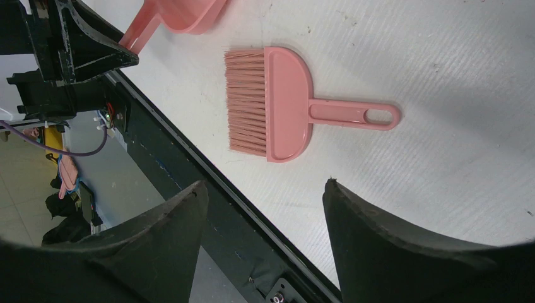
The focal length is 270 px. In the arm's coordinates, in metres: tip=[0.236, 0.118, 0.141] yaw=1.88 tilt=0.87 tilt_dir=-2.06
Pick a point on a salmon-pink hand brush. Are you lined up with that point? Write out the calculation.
Salmon-pink hand brush: at (276, 110)
Spot straight below the gripper: (356, 141)
Gap right in the image ≈ -0.086 m
Gap up in the image ≈ 0.020 m
Image right, in the arm's axes = (cos(yaw), sin(yaw)) = (cos(1.88), sin(1.88)) = (-0.304, 0.953)
Image up, in the arm's axes = (-sin(yaw), cos(yaw)) = (-0.953, -0.304)
Move = gap right × image right + gap up × image up = -0.086 × (-0.304, 0.953) + 0.020 × (-0.953, -0.304) = (0.007, -0.088) m
New position = tip + move = (0.236, 0.118) + (0.007, -0.088) = (0.243, 0.030) m
Distance to move = √(0.007² + (-0.088)²) = 0.088 m
Lined up (within 0.02 m)? 0.088 ≥ 0.02, so no
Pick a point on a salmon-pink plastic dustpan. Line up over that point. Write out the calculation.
Salmon-pink plastic dustpan: at (188, 16)
Spot straight below the gripper: (356, 141)
Gap right in the image ≈ -0.211 m
Gap up in the image ≈ 0.123 m
Image right, in the arm's axes = (cos(yaw), sin(yaw)) = (cos(1.88), sin(1.88)) = (-0.304, 0.953)
Image up, in the arm's axes = (-sin(yaw), cos(yaw)) = (-0.953, -0.304)
Move = gap right × image right + gap up × image up = -0.211 × (-0.304, 0.953) + 0.123 × (-0.953, -0.304) = (-0.053, -0.238) m
New position = tip + move = (0.236, 0.118) + (-0.053, -0.238) = (0.183, -0.120) m
Distance to move = √((-0.053)² + (-0.238)²) = 0.244 m
Lined up already (within 0.02 m)? 0.244 ≥ 0.02, so no
